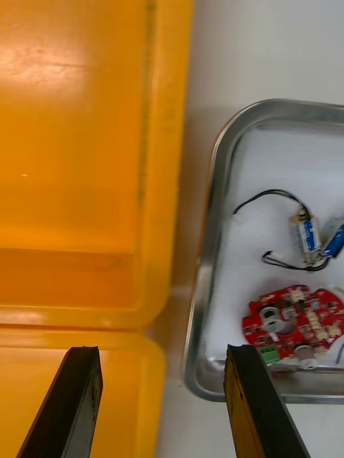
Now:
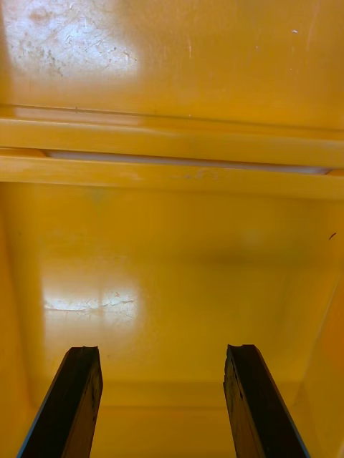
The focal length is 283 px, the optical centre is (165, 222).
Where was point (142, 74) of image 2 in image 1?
out of view
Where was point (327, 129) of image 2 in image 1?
[78, 252]
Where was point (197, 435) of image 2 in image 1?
out of view
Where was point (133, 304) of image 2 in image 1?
out of view
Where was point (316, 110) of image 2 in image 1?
[63, 237]
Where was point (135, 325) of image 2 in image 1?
out of view
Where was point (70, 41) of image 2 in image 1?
out of view
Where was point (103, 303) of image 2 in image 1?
out of view
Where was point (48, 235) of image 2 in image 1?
out of view
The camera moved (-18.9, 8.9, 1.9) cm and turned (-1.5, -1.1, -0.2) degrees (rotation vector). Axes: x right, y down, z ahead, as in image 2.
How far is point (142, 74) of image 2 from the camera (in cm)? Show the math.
Same point in image 1: out of view, so can't triangulate
Estimated depth ≈ 19.5 cm
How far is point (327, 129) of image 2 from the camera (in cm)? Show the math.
Same point in image 1: (78, 252)
Lens distortion: small
Without the rotation = (78, 252) rotated by (1.5, 1.1, 0.2) degrees = (84, 244)
Parallax in x = 84 − 327 = -243 px
Pixels from centre = 84 − 165 = -81 px
Depth = (focal length × move right − pixels from centre × move ahead) / parallax = (283 × (-18.9) − (-81) × 1.9) / (-243) = (-5348.7 − (-153.9)) / (-243) = -5194.8 / (-243) = 21.4 cm
